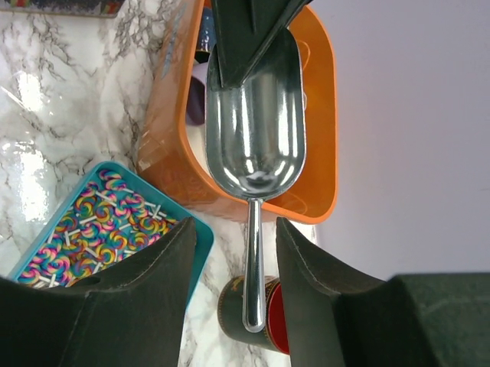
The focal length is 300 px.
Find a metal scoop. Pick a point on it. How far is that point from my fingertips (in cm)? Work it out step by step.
Where the fingertips would meet: at (234, 224), depth: about 14.9 cm
Metal scoop: at (256, 149), depth: about 18.3 cm
Forward = object depth - fingertip depth = 18.3 - 14.9 = 3.4 cm
Right of the fingertips: about 1.2 cm
Down from the fingertips: about -4.1 cm
Straight-line distance = sqrt(forward^2 + right^2 + down^2) = sqrt(3.4^2 + 1.2^2 + (-4.1)^2) = 5.5 cm
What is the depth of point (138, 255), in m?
0.097
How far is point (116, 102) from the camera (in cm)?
42.8
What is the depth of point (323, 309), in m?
0.055
